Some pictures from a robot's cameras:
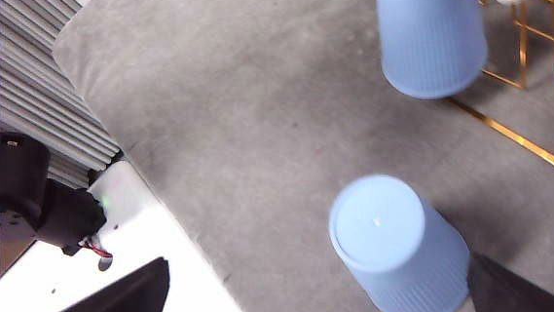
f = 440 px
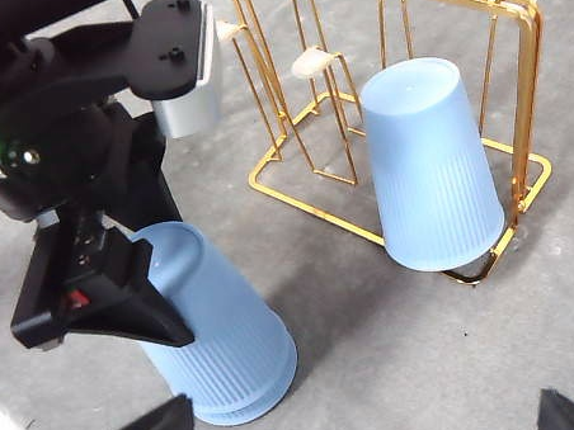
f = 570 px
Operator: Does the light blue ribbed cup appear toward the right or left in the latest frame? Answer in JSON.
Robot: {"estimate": "right"}
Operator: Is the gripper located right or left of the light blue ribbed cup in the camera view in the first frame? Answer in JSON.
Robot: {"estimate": "left"}
